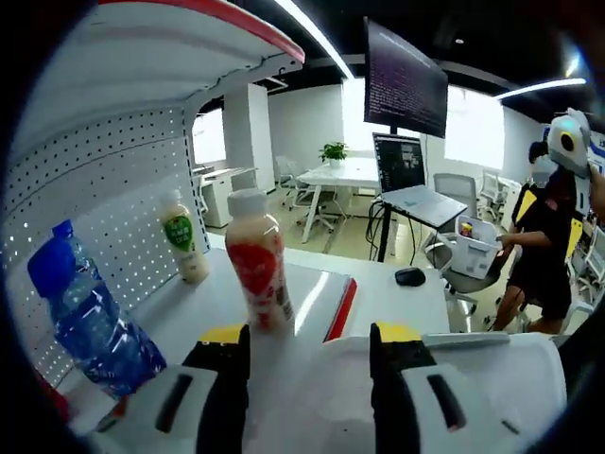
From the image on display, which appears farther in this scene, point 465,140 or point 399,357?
point 465,140

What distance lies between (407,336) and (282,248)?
0.153m

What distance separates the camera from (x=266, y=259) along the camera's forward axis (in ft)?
0.622

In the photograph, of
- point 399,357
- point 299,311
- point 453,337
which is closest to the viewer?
point 399,357

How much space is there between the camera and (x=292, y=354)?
20.6 cm

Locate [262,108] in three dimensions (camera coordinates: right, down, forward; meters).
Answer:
(-1.015, -2.648, 3.674)

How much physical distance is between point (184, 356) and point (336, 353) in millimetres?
202

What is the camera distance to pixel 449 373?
45 mm

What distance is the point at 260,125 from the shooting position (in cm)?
375.2

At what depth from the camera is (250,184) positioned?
3.955 metres

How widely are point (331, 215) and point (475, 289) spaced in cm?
216.1

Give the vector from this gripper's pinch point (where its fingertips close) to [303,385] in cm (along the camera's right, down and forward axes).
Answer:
(-0.2, 7.5, 0.1)

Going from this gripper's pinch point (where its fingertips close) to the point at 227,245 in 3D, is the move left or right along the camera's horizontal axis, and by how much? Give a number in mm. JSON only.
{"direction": "left", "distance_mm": 78}

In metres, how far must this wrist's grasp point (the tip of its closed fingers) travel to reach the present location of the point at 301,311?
0.161

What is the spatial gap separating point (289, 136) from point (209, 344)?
493.3 cm

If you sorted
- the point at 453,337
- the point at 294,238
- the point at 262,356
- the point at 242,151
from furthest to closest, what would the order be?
the point at 242,151 → the point at 294,238 → the point at 262,356 → the point at 453,337

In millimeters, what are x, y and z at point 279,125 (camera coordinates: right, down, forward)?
(-728, -2572, 4386)

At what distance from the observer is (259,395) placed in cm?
15.2

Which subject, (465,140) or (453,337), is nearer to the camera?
(453,337)

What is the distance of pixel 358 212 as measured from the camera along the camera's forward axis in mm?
2915

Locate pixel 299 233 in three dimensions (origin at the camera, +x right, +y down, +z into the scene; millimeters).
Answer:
(-125, 39, 2553)

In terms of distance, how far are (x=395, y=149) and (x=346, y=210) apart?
88.24 inches

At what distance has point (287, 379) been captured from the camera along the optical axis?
0.173 metres

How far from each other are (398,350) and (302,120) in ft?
15.858

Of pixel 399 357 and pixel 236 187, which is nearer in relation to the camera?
pixel 399 357

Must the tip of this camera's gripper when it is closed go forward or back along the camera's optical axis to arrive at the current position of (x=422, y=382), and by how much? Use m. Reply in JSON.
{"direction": "back", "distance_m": 0.081}

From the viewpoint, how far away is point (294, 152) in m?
4.543
